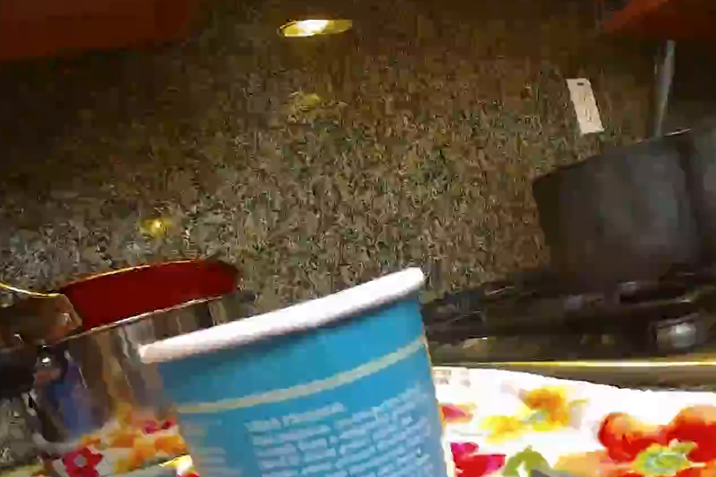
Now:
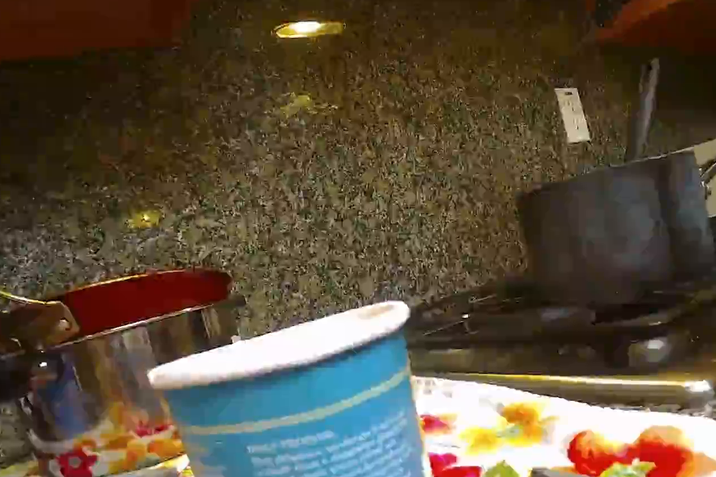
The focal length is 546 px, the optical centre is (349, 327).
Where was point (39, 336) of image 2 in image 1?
[41, 330]
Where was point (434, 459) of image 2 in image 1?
[454, 448]
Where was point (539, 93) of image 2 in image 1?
[550, 84]
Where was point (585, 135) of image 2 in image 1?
[598, 127]
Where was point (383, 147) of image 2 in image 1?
[393, 141]
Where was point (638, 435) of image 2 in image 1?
[675, 415]
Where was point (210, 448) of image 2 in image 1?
[207, 428]
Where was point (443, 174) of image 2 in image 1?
[454, 167]
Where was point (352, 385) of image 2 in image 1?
[363, 354]
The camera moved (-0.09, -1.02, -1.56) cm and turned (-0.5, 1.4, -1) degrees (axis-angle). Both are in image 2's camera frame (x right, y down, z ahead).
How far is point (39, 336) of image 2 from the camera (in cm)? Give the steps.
Same point in image 1: (41, 330)
Lens distortion: too large to triangulate
Depth ≈ 35.0 cm
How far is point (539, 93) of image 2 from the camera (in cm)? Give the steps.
Same point in image 1: (550, 84)
Lens distortion: too large to triangulate
Depth ≈ 102.1 cm
